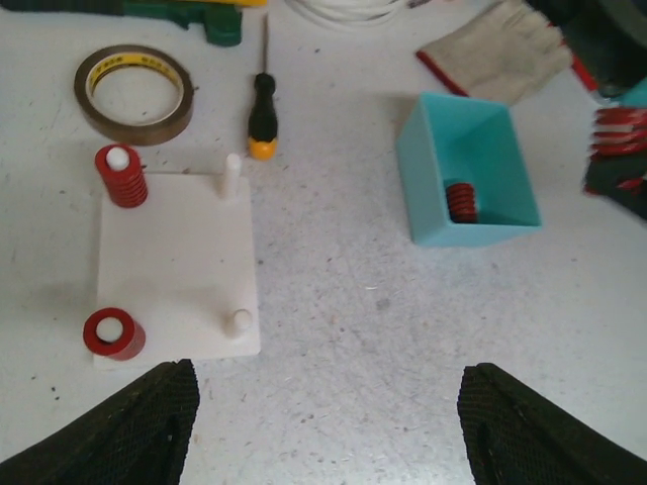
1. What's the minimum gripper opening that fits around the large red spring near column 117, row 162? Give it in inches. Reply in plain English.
Probably around 1.1 in.
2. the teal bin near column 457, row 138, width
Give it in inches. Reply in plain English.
4.8 in wide.
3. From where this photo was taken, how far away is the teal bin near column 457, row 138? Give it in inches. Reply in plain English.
Somewhere near 18.0 in.
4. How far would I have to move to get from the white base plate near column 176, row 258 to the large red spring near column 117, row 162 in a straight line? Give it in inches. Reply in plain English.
roughly 3.4 in
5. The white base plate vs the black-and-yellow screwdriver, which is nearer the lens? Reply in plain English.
the white base plate
